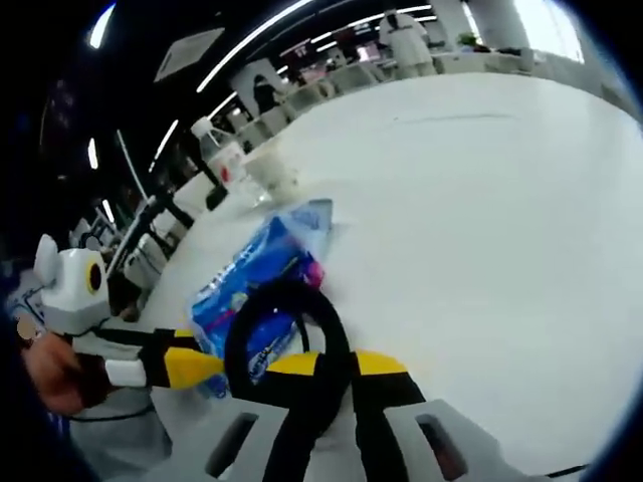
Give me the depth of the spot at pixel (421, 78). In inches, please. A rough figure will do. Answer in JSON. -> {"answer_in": 22}
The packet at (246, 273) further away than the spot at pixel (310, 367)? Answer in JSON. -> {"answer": true}
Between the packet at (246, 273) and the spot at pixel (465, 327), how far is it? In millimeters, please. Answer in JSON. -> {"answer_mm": 174}
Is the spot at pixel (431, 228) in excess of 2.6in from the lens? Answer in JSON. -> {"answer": true}
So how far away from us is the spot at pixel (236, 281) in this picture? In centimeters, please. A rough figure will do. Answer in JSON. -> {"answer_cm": 18}
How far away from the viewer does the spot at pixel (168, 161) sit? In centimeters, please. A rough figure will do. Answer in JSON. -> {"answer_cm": 336}
